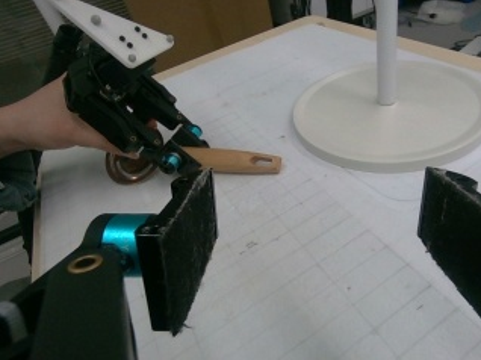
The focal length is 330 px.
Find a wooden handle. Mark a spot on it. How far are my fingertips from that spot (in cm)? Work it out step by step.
Where the fingertips would meet: at (310, 196), depth ≈ 11.2 cm
Wooden handle: at (229, 161), depth ≈ 32.3 cm
Forward = object depth − fingertip depth = 32.3 − 11.2 = 21.1 cm
Right of the fingertips ≈ -6.3 cm
Down from the fingertips ≈ -2.3 cm
Distance = √(forward² + right² + down²) = √(21.1² + (-6.3)² + (-2.3)²) = 22.1 cm
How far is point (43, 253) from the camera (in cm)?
29.7
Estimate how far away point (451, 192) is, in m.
0.089
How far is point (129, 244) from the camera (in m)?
0.074
